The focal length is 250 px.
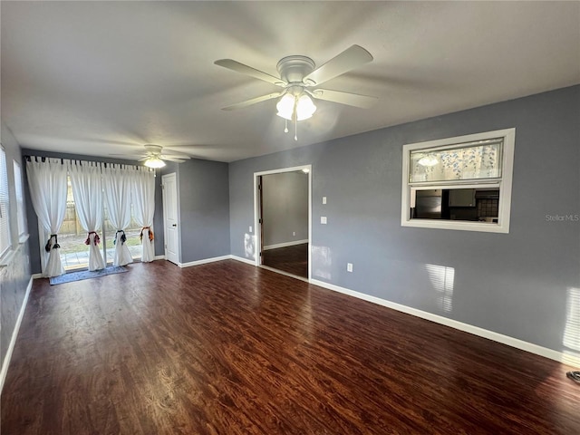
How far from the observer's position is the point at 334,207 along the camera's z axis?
4016 mm

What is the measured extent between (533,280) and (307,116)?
2.65 metres

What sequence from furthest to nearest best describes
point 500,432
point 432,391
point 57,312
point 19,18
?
point 57,312 → point 432,391 → point 500,432 → point 19,18

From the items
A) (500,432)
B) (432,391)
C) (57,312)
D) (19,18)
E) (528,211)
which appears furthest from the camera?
(57,312)

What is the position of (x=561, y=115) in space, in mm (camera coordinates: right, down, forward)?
(2402, -902, 2193)

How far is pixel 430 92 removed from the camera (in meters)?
2.28

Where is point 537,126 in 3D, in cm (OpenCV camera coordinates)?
(231, -85, 231)

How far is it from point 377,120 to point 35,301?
541cm

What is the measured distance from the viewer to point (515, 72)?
1899mm

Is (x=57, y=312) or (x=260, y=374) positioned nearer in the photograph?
(x=260, y=374)

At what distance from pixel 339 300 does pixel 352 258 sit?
0.65 metres

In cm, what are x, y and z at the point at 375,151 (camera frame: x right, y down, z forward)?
(120, -92, 347)

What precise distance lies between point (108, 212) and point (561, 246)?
7.08 metres

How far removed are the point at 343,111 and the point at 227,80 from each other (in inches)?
51.4

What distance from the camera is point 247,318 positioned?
313 cm

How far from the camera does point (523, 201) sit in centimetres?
241

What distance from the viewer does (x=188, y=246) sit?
219 inches

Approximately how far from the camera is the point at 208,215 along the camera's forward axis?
5902 mm

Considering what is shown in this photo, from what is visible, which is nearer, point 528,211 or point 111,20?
point 111,20

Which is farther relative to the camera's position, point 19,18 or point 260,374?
point 260,374

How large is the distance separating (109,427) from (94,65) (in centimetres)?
247

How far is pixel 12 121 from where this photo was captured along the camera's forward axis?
2.95 m

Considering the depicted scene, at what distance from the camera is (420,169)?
3.15 meters
